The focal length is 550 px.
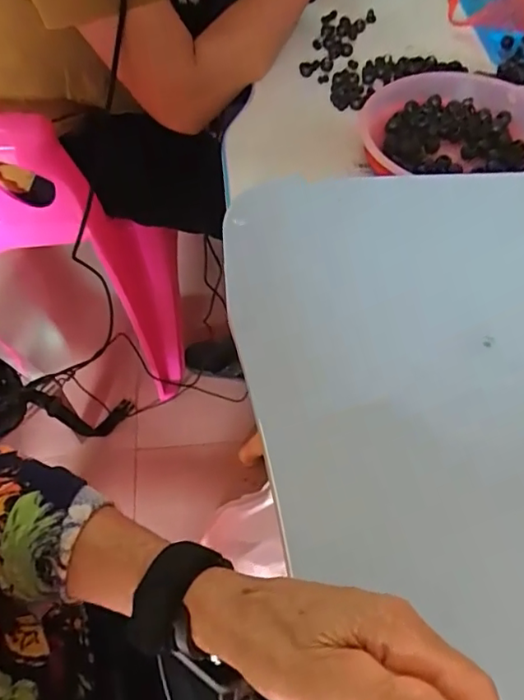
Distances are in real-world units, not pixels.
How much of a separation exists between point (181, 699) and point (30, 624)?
12.1cm

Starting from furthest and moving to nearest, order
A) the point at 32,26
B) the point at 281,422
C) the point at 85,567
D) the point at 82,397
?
the point at 82,397, the point at 32,26, the point at 281,422, the point at 85,567

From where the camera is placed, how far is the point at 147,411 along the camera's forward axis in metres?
1.121

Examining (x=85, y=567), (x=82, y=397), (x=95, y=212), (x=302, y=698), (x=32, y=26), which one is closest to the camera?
(x=302, y=698)

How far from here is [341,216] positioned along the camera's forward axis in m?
0.400

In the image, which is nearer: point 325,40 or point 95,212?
point 325,40

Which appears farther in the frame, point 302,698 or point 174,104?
point 174,104

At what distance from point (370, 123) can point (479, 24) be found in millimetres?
248

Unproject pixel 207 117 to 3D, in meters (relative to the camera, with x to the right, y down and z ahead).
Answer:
(-0.062, -0.265, 0.619)

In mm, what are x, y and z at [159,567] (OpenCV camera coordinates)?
(-51, 107, 272)

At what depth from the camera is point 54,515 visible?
11.61 inches

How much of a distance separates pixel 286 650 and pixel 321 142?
53.2 cm

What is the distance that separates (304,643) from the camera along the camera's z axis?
0.224 m

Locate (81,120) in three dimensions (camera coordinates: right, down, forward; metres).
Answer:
(-0.227, -0.288, 0.685)

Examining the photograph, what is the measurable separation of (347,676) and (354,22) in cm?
71.0

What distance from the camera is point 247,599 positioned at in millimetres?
246

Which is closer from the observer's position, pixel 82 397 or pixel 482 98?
pixel 482 98

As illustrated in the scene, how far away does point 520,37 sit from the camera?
69.2cm

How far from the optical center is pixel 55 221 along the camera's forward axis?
0.806m

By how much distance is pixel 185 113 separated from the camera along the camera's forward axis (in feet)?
1.996

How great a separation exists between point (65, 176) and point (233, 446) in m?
0.597

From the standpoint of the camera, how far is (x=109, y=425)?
1.126m

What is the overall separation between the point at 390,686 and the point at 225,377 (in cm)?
93.8
